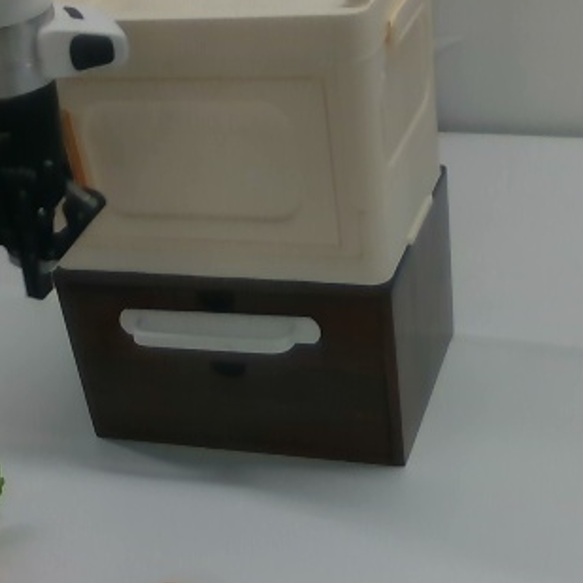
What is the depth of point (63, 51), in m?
0.77
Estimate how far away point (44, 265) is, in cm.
88.3
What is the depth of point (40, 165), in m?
0.82
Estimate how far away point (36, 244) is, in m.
0.86
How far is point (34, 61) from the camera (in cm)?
76.2
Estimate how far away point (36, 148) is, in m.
0.80
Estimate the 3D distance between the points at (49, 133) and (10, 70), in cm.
6.2
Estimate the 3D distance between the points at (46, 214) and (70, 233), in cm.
2.3
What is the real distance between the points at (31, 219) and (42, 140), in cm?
6.8
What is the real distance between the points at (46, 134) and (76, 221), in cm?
6.8
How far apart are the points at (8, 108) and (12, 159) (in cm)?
3.6
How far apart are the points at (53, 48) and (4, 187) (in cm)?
12.3
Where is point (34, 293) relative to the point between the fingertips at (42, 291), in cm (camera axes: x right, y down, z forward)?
-0.4, 0.2, -1.2
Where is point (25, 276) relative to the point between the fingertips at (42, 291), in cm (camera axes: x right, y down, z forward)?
-0.9, -1.0, -2.0
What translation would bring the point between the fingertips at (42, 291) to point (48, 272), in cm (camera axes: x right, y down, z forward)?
0.9, -1.3, -2.4
